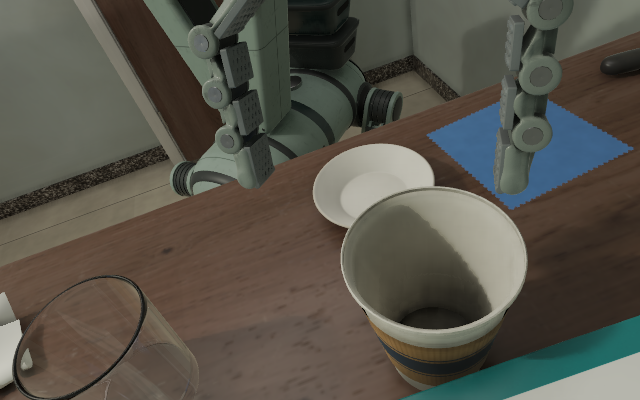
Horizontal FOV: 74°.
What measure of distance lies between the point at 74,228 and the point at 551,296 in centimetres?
196.9

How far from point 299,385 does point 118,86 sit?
180.2 centimetres

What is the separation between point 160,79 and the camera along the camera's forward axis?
1.708m

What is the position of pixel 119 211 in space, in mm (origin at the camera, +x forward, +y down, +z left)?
(1860, 50, 870)

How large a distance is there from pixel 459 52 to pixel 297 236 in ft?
4.916

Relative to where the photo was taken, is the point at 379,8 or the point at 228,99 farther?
the point at 379,8

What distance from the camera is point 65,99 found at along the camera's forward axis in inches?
69.10

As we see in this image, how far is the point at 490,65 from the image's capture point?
1.473m

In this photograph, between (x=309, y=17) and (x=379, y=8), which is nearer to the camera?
(x=309, y=17)

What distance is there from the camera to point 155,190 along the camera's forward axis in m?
1.908

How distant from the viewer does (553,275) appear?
0.311 meters

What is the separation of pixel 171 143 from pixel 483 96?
1.647 metres

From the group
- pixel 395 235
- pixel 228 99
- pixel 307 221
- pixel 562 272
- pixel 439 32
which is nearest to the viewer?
pixel 228 99

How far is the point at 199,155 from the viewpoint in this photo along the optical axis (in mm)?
1983

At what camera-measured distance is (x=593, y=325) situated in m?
0.281

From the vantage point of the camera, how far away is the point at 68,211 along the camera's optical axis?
194.1cm

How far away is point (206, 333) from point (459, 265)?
0.202 m

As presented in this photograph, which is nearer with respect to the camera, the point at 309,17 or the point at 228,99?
the point at 228,99

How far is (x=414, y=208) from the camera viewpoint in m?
0.252

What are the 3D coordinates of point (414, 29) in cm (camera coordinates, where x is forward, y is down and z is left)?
(197.0, -78.3, -43.4)

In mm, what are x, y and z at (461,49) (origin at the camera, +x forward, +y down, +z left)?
(1624, -570, -536)

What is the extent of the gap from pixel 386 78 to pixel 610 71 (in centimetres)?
173.7

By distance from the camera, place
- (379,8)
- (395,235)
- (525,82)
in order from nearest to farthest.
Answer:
(525,82), (395,235), (379,8)
